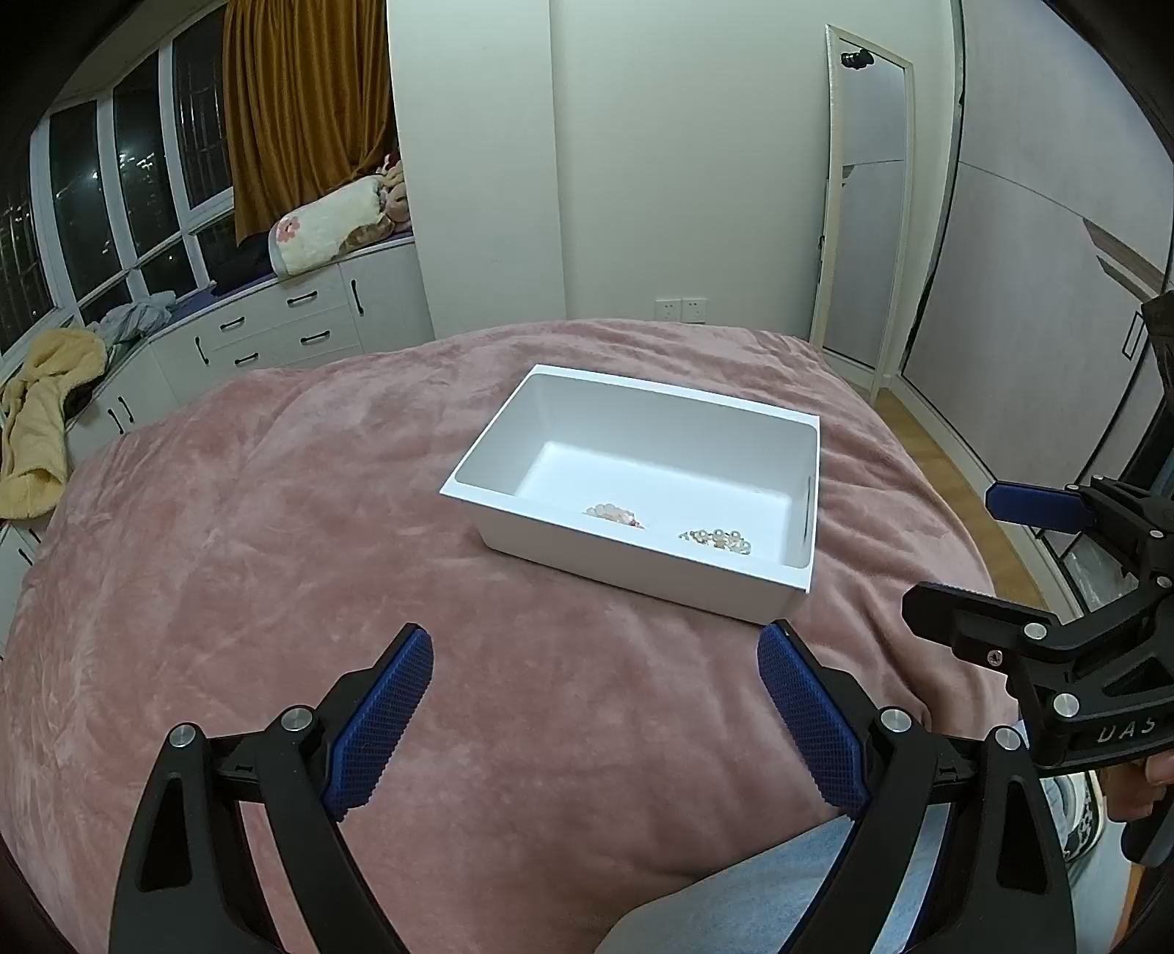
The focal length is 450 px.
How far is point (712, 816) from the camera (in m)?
0.249
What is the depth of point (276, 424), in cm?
56.2
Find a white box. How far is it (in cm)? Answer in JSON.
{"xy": [687, 459], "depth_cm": 45.5}
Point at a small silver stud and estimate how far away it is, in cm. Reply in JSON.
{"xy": [894, 720], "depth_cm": 6.4}
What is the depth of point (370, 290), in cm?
130.0
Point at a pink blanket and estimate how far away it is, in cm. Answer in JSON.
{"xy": [596, 750], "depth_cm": 29.1}
